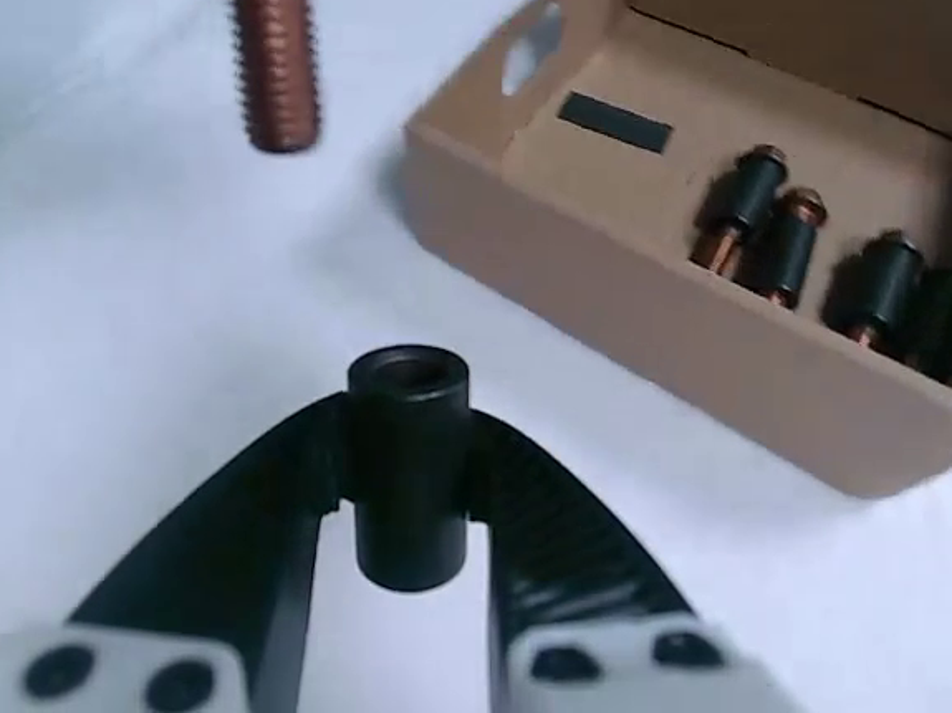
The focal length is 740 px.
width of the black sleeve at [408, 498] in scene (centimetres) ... 2
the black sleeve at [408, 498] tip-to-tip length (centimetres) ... 4
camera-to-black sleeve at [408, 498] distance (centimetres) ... 13
